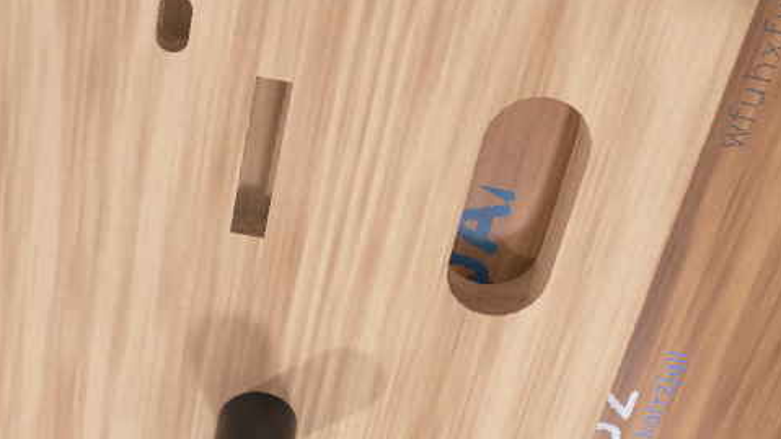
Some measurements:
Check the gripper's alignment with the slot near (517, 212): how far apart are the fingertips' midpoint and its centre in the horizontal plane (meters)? 0.038
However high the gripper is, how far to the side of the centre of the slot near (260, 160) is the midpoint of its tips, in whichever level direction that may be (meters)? 0.011
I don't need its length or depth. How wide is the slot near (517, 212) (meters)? 0.018
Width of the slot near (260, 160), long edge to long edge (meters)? 0.006
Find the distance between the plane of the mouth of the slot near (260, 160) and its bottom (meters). 0.007
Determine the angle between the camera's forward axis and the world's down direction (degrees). 29
